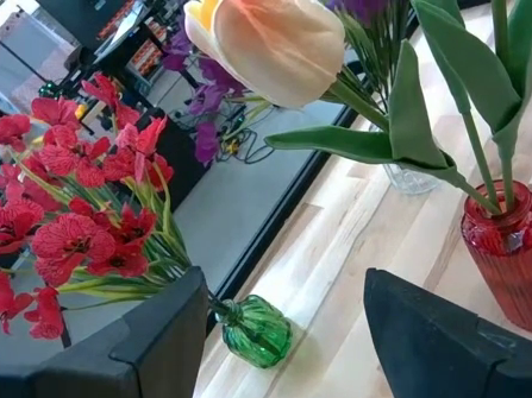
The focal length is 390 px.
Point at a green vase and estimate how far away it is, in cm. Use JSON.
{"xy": [255, 324], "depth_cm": 41.0}
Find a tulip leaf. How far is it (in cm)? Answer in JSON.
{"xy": [469, 55], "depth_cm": 14.8}
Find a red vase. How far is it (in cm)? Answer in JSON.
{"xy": [514, 239], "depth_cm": 22.6}
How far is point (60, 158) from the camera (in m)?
0.183
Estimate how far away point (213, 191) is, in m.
2.686
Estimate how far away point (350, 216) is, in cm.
48.7
